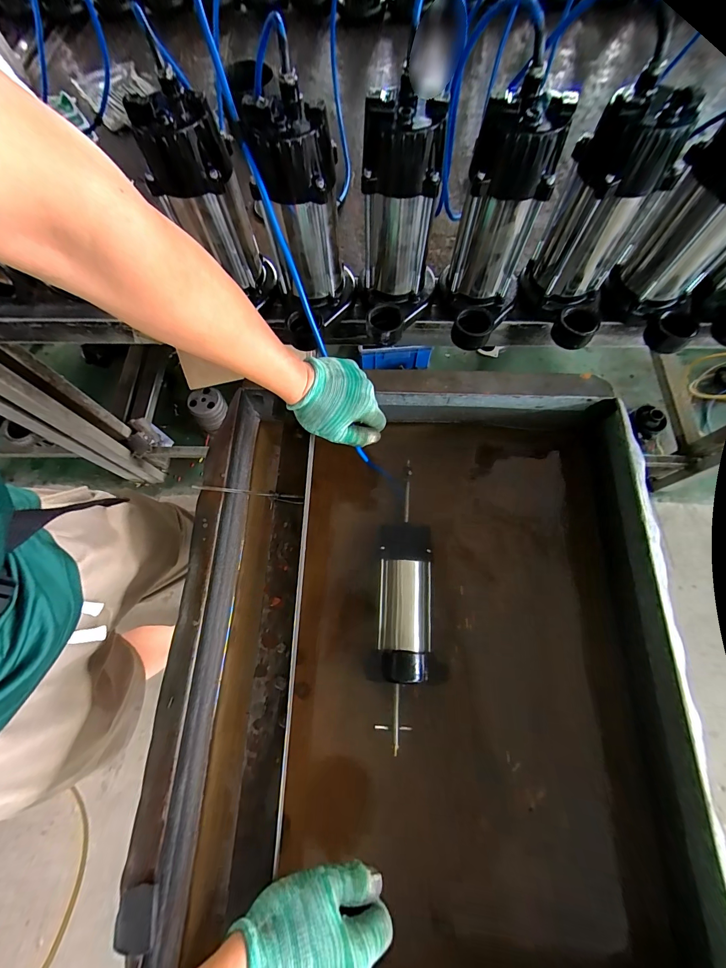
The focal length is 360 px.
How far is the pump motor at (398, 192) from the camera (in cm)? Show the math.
Endpoints: (407, 71), (390, 344)
Real size ~ 35.4 cm
Size in the image = sqrt((407 - 390)**2 + (344 - 71)**2) = 274 px
Distance = focal length * real size / size in the image = 360 * 35.4 / 274 = 46.5 cm
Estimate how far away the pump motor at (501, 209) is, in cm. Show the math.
Endpoints: (540, 71), (463, 348)
Real size ~ 37.2 cm
Size in the image = sqrt((540 - 463)**2 + (348 - 71)**2) = 288 px
Distance = focal length * real size / size in the image = 360 * 37.2 / 288 = 46.5 cm
